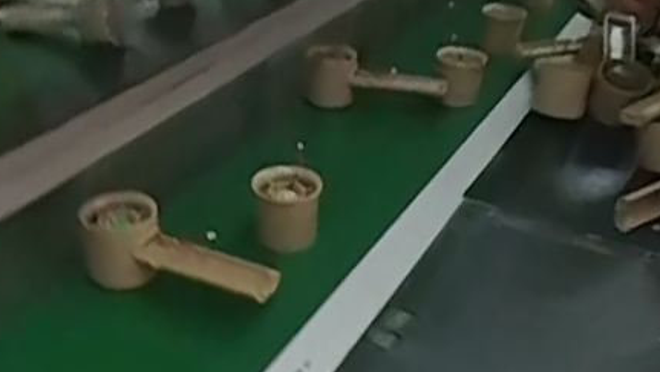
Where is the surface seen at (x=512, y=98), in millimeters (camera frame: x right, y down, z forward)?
(195, -94, 918)

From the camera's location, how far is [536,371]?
59.7 centimetres

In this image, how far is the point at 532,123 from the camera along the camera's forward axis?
911 mm

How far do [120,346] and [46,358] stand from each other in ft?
0.175

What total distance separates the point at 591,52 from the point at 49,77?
0.712 metres

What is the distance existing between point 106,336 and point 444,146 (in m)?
0.433

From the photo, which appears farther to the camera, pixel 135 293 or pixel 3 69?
pixel 3 69

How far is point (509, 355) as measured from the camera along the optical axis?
607 mm

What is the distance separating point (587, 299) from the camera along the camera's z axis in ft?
2.158

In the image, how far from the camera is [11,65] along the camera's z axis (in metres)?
1.159

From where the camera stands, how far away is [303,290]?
0.713 m

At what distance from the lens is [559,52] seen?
107.5 centimetres

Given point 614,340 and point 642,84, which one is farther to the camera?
point 642,84

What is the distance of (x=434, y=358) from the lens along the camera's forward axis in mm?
597

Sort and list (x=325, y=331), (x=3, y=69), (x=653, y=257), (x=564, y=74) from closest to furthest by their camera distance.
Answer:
(x=325, y=331)
(x=653, y=257)
(x=564, y=74)
(x=3, y=69)

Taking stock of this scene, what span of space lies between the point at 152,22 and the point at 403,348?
2.794 ft

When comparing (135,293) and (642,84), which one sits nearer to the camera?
(135,293)

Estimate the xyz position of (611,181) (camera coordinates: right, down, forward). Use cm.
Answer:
(28.9, -0.5, 87.4)

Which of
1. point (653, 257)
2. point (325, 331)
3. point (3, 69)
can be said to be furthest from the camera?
point (3, 69)

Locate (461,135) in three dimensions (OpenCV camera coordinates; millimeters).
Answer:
(143, -55, 927)

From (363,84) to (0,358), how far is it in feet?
1.604

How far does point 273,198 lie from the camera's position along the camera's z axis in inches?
27.72

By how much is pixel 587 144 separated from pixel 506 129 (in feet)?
0.295
